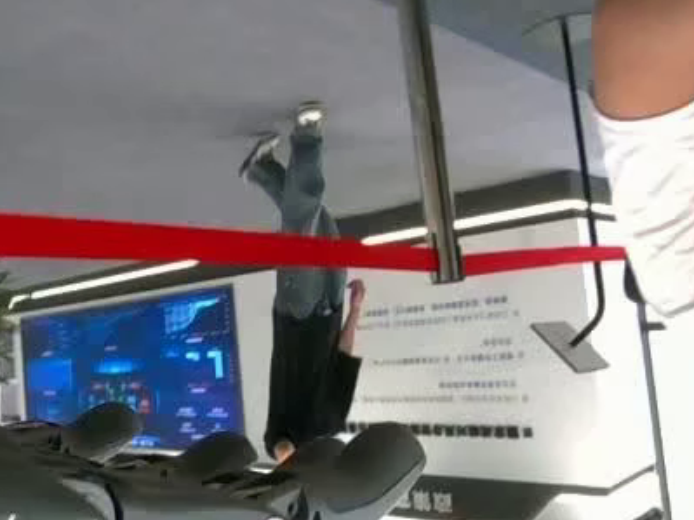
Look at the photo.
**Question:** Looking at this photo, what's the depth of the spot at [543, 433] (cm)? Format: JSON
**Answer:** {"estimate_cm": 489}

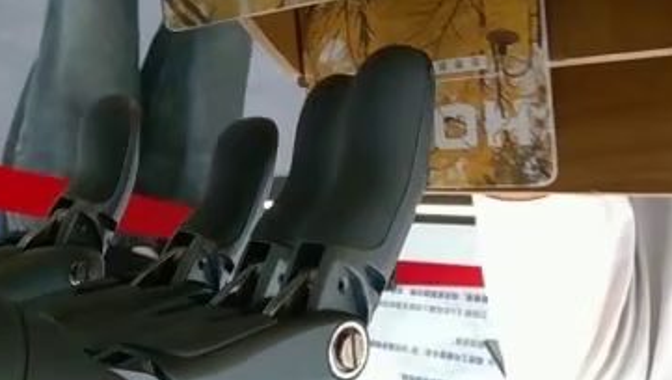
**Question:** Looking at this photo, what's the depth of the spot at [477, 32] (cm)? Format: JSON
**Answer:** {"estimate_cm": 14}

